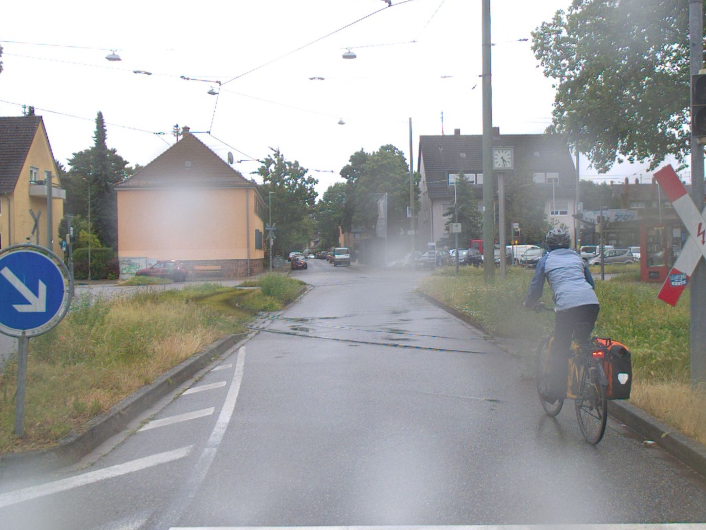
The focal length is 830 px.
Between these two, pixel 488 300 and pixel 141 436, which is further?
pixel 488 300

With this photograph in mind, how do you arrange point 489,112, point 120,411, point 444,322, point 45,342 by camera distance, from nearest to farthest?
point 120,411 → point 45,342 → point 444,322 → point 489,112

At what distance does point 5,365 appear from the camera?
924 cm

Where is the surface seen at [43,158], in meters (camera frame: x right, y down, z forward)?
(-27.12, -8.97, 74.24)

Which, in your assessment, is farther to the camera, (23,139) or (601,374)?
(23,139)

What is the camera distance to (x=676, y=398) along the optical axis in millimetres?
6977

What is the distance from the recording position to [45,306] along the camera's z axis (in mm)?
6509

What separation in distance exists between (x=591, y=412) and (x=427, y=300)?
2039 cm

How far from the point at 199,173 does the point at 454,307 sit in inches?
1880

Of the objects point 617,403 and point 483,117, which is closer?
point 617,403

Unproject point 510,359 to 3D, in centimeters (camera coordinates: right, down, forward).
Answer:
(207, 118, 1089)

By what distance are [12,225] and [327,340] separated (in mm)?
59778

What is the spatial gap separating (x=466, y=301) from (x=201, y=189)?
4729cm

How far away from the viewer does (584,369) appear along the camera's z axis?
6.70 meters

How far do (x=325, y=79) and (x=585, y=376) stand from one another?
1628 centimetres

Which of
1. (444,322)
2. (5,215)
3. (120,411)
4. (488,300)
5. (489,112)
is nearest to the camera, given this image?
(120,411)

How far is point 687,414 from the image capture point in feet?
21.9

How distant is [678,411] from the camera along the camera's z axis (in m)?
6.84

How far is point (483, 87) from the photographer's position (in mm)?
23854

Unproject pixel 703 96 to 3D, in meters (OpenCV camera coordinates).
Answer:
(14.21, -6.51, 32.88)

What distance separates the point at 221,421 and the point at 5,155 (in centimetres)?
6937

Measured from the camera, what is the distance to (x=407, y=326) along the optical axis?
16.9 metres

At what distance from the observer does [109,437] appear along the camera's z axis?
6.59m
